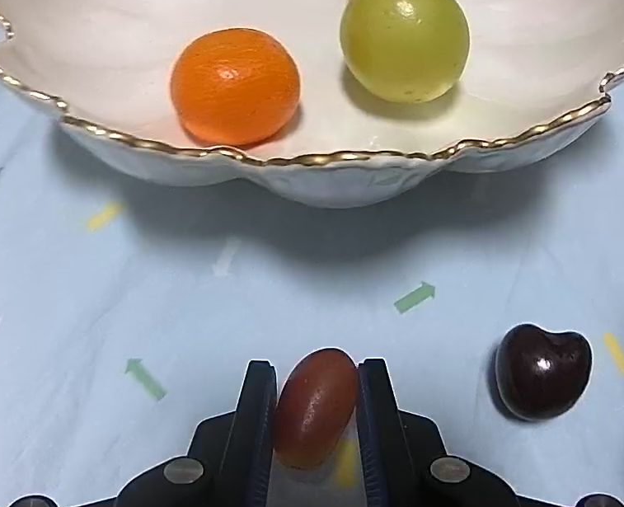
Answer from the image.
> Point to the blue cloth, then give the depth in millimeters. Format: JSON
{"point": [74, 314], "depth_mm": 163}
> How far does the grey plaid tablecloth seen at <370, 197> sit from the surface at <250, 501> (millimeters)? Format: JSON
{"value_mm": null}
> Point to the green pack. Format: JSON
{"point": null}
